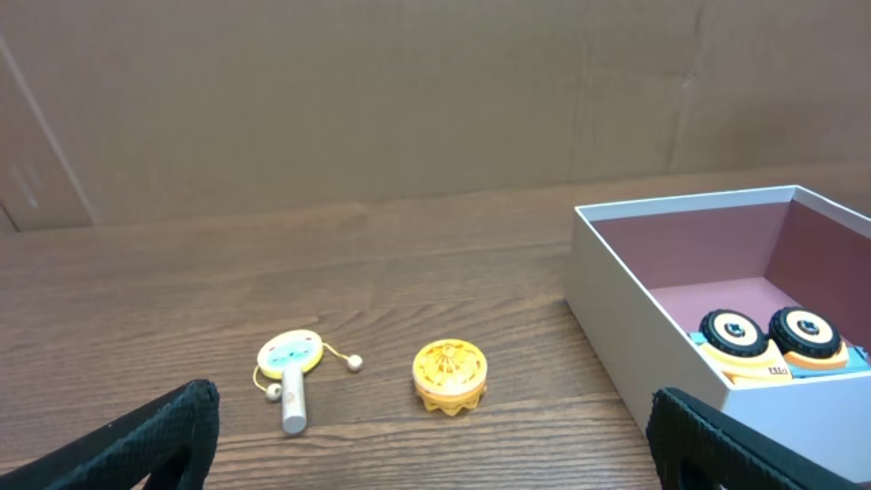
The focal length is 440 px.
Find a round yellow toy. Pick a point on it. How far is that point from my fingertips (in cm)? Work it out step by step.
Where the fingertips would meet: at (432, 403), depth ~ 9.5 cm
Round yellow toy: at (449, 368), depth ~ 30.5 cm
Ahead = object depth - fingertip depth = 30.5 - 9.5 = 21.0 cm
Right of the fingertips ~ 1.0 cm
Down from the fingertips ~ 5.0 cm
Straight-line distance = sqrt(ahead**2 + right**2 + down**2) = sqrt(21.0**2 + 1.0**2 + 5.0**2) = 21.6 cm
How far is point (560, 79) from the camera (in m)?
0.56
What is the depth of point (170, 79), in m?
0.52
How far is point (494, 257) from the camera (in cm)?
46.7
